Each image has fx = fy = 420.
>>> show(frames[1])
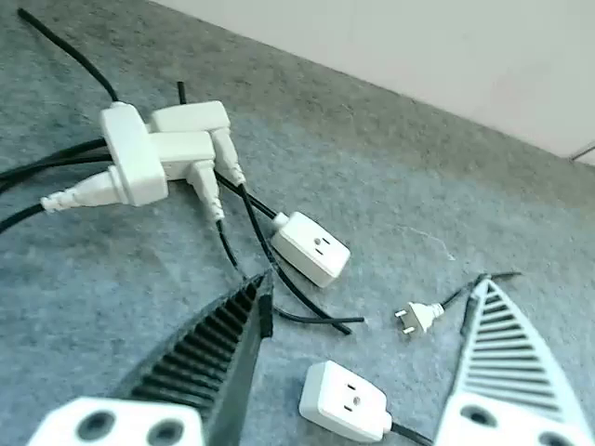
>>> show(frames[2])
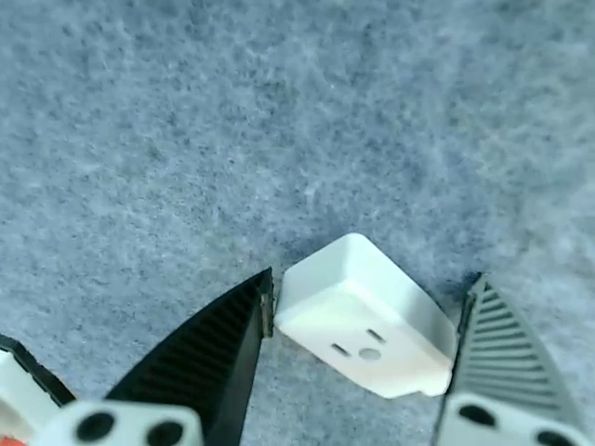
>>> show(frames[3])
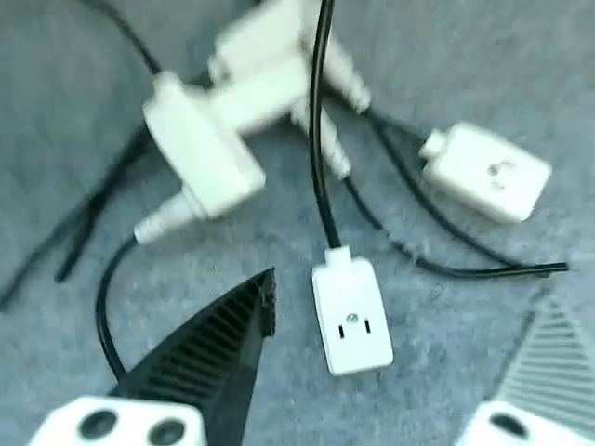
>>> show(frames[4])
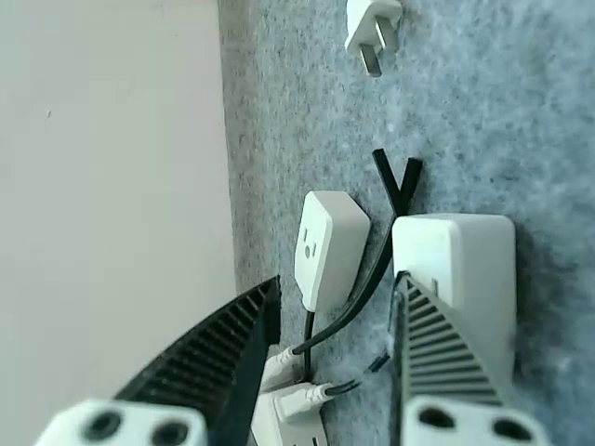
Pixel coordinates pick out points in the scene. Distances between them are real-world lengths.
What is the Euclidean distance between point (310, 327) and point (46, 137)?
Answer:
297 millimetres
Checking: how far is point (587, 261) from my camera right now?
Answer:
90 millimetres
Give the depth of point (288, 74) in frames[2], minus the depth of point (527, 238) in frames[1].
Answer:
-340 millimetres
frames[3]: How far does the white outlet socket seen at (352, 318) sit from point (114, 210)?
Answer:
118 millimetres
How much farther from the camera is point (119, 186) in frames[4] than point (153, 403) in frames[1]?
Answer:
297 millimetres
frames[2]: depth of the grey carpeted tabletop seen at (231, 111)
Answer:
105 millimetres
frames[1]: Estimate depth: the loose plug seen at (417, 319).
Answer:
290 millimetres
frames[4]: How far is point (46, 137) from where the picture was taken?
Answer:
364 millimetres
